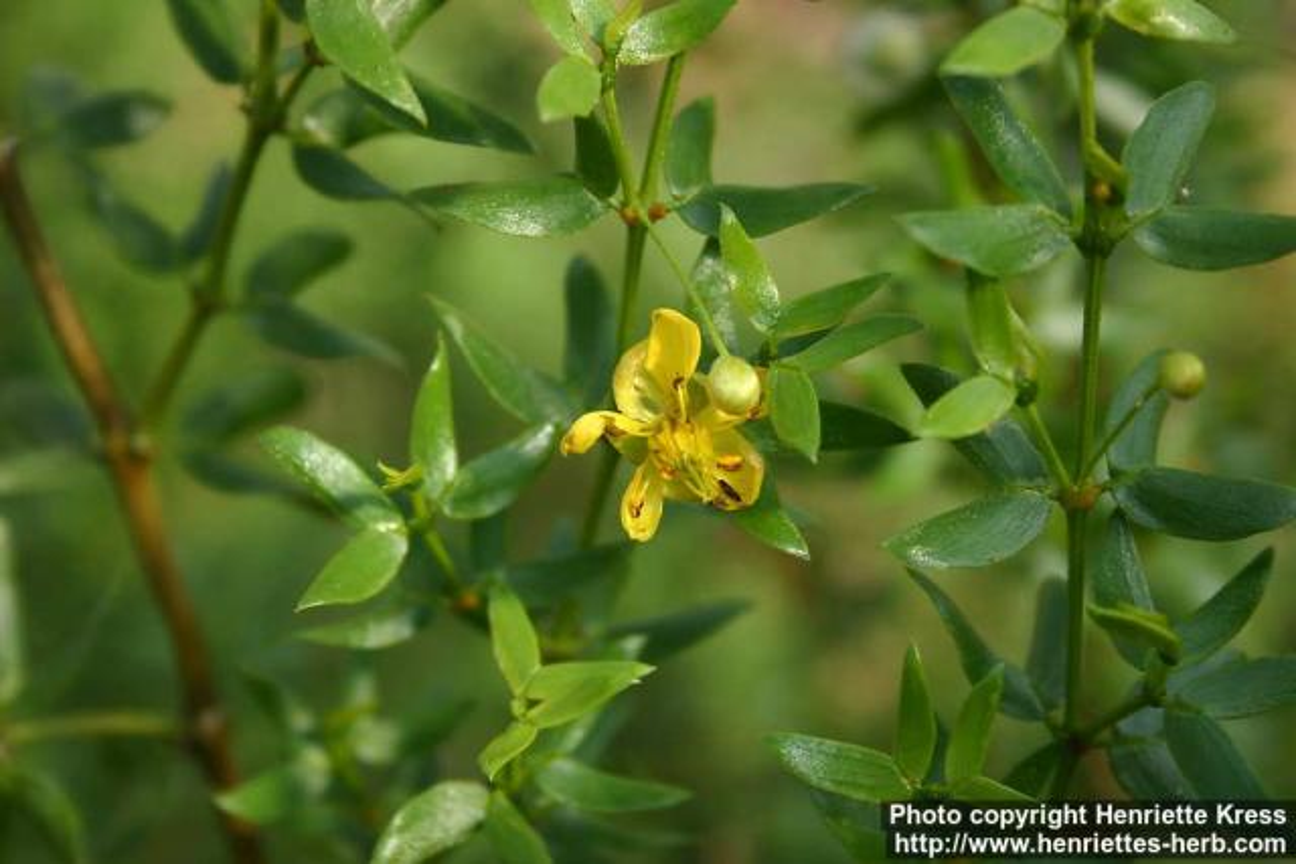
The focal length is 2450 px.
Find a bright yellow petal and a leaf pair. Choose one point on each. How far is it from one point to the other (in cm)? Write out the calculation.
Bright yellow petal: pixel (673, 355), depth ≈ 21.9 cm
Leaf pair: pixel (908, 751), depth ≈ 22.4 cm
Difference in the image plane ≈ 4.2 cm
Depth difference = 22.4 - 21.9 = 0.5 cm
Distance = √(difference in the image plane² + depth difference²) = √(4.2² + 0.5²) = 4.2 cm
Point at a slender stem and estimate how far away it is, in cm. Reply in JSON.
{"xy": [225, 219], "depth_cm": 27.1}
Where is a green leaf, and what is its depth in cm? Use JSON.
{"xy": [383, 120], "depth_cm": 24.7}
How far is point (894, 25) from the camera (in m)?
0.36
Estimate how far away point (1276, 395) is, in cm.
37.3
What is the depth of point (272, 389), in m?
0.31
